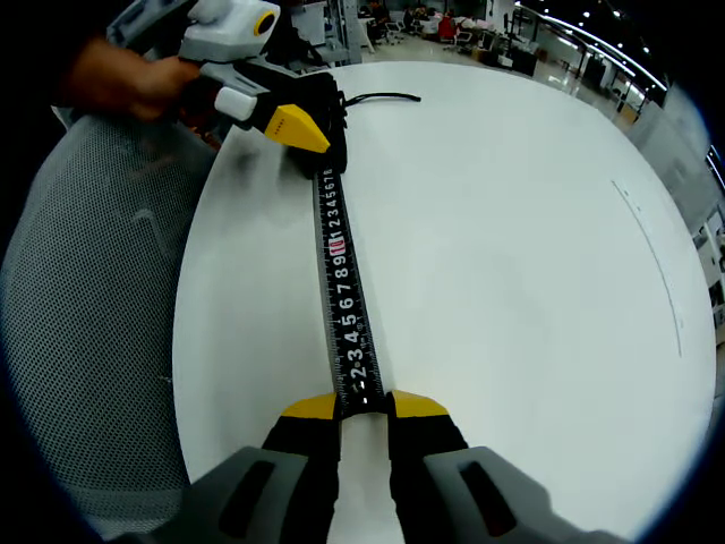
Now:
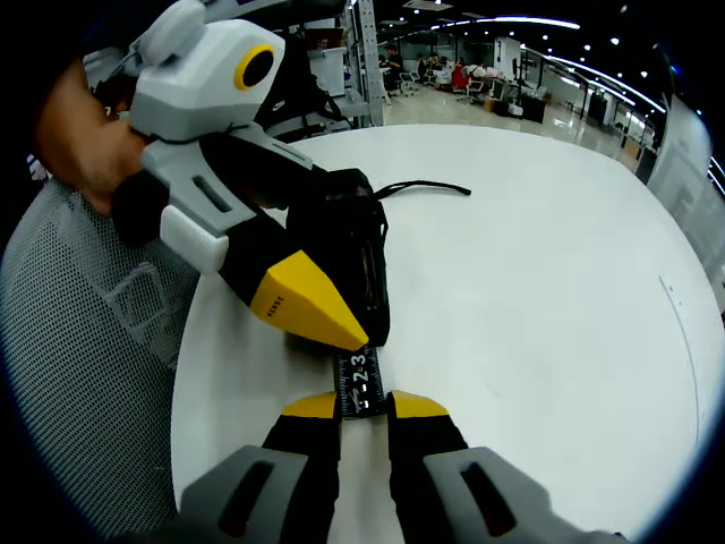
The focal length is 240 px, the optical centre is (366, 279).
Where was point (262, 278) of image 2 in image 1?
[274, 111]
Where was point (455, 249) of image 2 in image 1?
[402, 129]
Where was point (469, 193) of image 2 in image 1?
[419, 100]
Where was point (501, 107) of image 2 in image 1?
[490, 57]
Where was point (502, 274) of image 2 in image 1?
[436, 141]
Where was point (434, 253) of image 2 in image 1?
[385, 130]
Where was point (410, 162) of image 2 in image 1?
[376, 85]
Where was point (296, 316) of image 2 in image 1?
[291, 130]
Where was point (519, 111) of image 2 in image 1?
[509, 62]
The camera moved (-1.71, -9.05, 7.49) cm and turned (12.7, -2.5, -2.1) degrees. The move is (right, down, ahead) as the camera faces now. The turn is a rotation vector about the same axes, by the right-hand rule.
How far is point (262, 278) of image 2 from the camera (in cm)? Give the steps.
Same point in image 1: (274, 111)
Lens distortion: too large to triangulate
Estimated depth ≈ 8.2 cm
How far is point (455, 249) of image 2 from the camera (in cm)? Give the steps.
Same point in image 1: (402, 129)
Lens distortion: too large to triangulate
Estimated depth ≈ 18.8 cm
